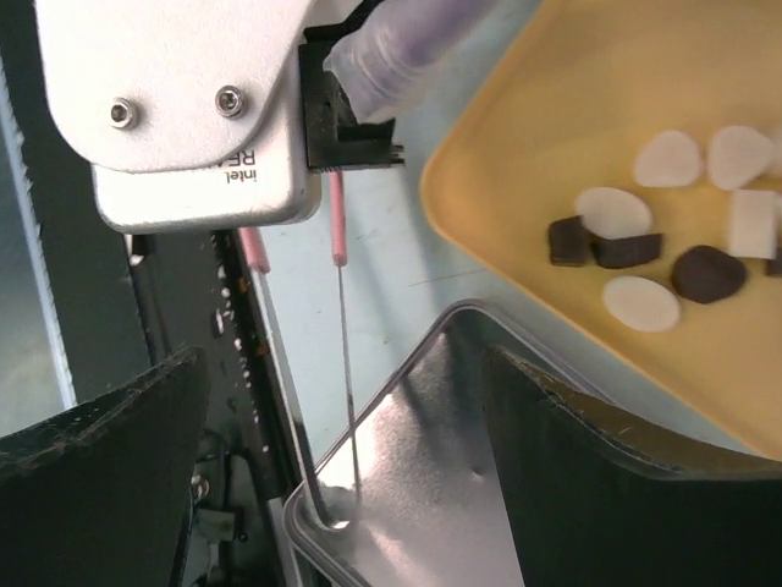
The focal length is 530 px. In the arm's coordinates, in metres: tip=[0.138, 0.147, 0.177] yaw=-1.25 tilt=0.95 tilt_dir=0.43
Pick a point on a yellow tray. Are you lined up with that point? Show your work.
Yellow tray: at (622, 70)
Where the gripper would land if lowered vertically: (389, 340)
Error right in the picture ≈ 0.138 m
Error up in the picture ≈ 0.156 m
Picture right, in the arm's axes = (cos(yaw), sin(yaw)) = (cos(-1.25), sin(-1.25)) = (0.315, -0.949)
Picture up, in the arm's axes = (-sin(yaw), cos(yaw)) = (0.949, 0.315)
Move = error right · picture right + error up · picture up = 0.138 · (0.315, -0.949) + 0.156 · (0.949, 0.315) = (0.192, -0.082) m
Target = tip + move = (0.138, 0.147) + (0.192, -0.082) = (0.330, 0.065) m
Length of the move = √(0.192² + (-0.082)²) = 0.209 m
Lined up (within 0.02 m)? 0.209 ≥ 0.02, so no
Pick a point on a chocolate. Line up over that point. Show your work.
Chocolate: at (708, 274)
Where the gripper would land if lowered vertically: (389, 340)
Error right in the picture ≈ 0.172 m
Error up in the picture ≈ 0.035 m
Picture right, in the arm's axes = (cos(yaw), sin(yaw)) = (cos(-1.25), sin(-1.25)) = (0.315, -0.949)
Picture up, in the arm's axes = (-sin(yaw), cos(yaw)) = (0.949, 0.315)
Move = error right · picture right + error up · picture up = 0.172 · (0.315, -0.949) + 0.035 · (0.949, 0.315) = (0.087, -0.152) m
Target = tip + move = (0.138, 0.147) + (0.087, -0.152) = (0.225, -0.005) m
Length of the move = √(0.087² + (-0.152)²) = 0.175 m
Lined up already (within 0.02 m)? 0.175 ≥ 0.02, so no
